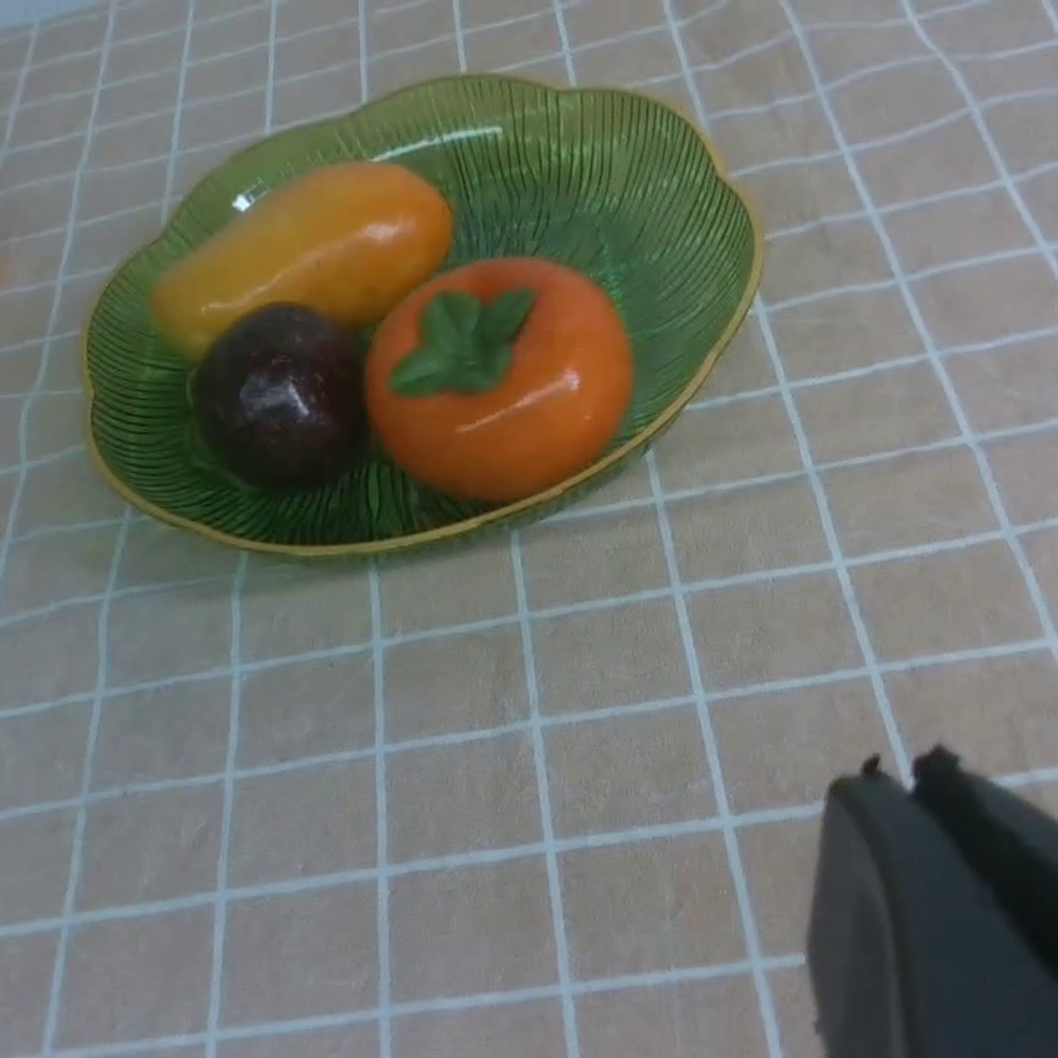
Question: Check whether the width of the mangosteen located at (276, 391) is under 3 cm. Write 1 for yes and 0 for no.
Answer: 0

